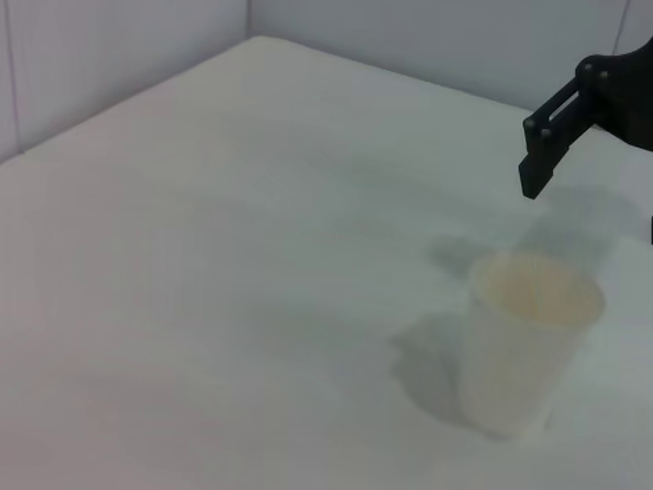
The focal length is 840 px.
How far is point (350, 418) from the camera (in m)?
0.446
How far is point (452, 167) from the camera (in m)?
0.748
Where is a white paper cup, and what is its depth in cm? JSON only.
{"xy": [534, 306], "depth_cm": 46.0}
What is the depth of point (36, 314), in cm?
46.8
